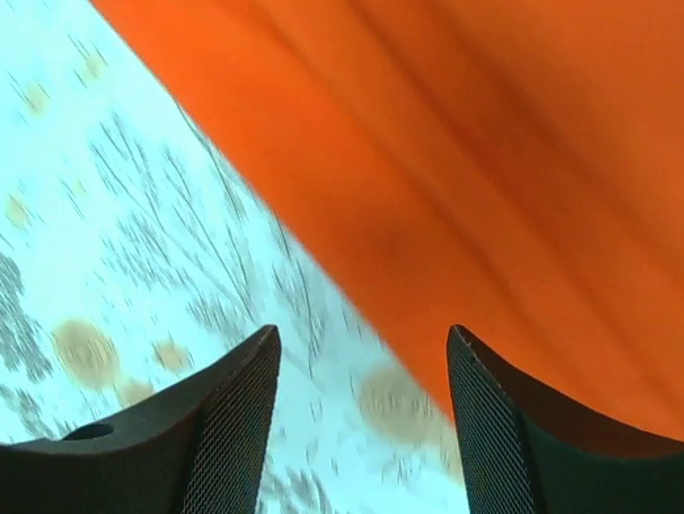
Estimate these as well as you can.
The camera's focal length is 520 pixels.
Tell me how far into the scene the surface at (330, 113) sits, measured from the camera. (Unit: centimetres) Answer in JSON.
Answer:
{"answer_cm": 19.5}
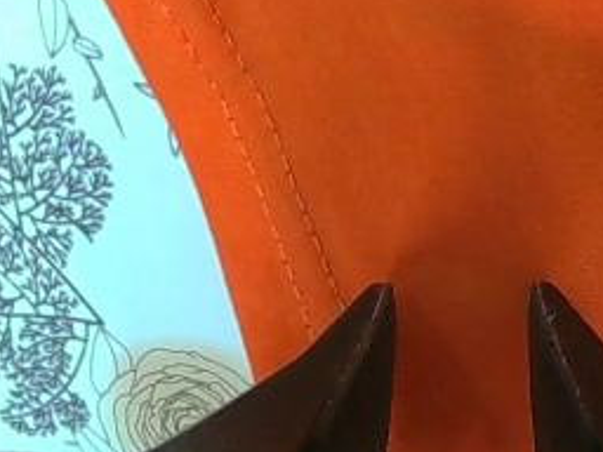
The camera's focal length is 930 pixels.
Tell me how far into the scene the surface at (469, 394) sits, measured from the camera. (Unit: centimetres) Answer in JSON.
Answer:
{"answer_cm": 15.8}
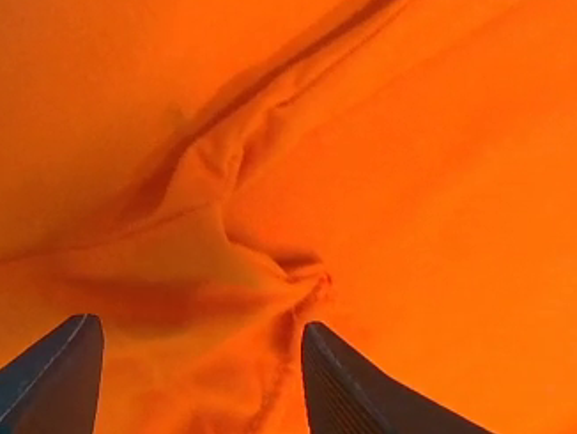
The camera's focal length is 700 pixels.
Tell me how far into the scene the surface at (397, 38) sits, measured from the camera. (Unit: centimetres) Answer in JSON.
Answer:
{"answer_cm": 17.2}
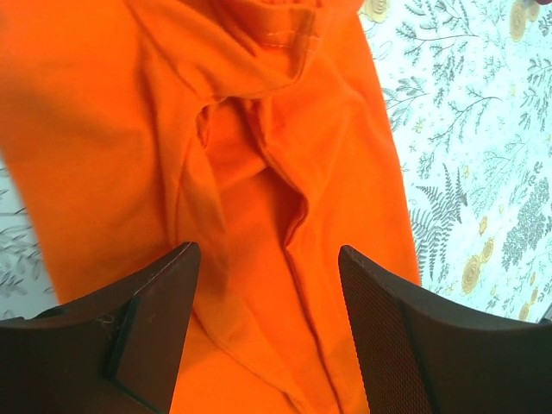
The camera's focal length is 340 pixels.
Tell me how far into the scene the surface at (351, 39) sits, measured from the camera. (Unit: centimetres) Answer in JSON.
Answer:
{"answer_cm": 20.4}
